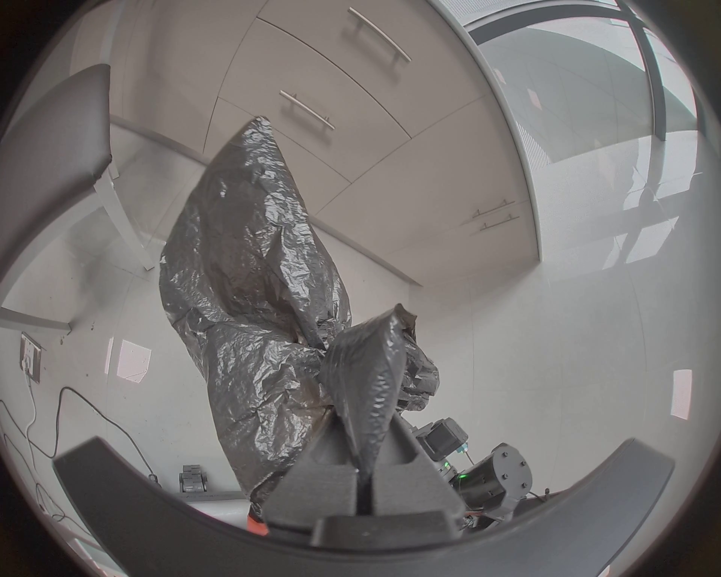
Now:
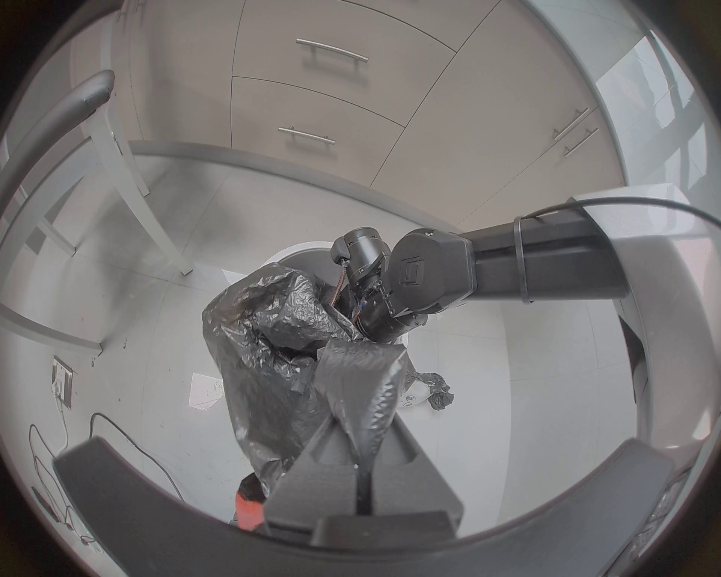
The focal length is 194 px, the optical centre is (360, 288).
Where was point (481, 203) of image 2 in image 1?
[403, 245]
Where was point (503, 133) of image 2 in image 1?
[431, 204]
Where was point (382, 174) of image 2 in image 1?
[326, 208]
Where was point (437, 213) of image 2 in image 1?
[367, 244]
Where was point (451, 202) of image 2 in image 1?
[379, 239]
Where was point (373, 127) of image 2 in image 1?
[326, 175]
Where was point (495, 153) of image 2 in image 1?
[421, 216]
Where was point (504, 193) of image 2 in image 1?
[423, 243]
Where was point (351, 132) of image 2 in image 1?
[307, 173]
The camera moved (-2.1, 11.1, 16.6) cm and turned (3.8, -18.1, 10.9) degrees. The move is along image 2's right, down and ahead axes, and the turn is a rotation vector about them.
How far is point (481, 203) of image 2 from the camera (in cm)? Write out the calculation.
Same point in image 1: (403, 245)
Lens distortion: too large to triangulate
Estimated depth ≈ 59.6 cm
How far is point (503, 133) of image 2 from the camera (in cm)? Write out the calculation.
Same point in image 1: (431, 204)
Lens distortion: too large to triangulate
Estimated depth ≈ 35.1 cm
